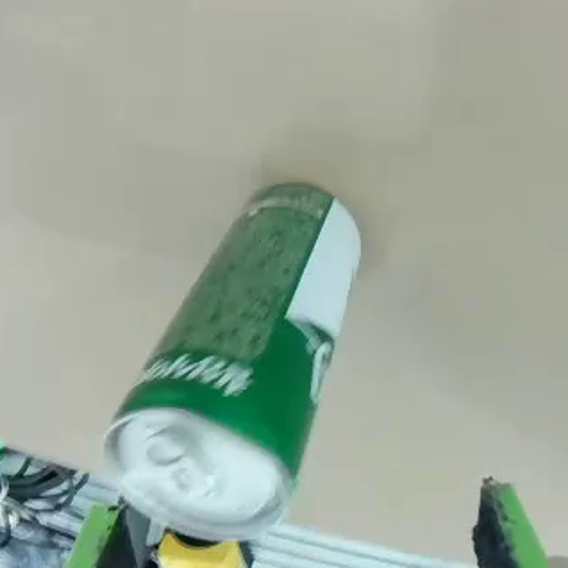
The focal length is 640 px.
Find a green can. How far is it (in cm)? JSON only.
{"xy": [208, 433], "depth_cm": 15.2}
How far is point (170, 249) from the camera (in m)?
0.282
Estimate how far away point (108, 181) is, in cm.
26.5
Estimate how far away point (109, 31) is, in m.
0.221
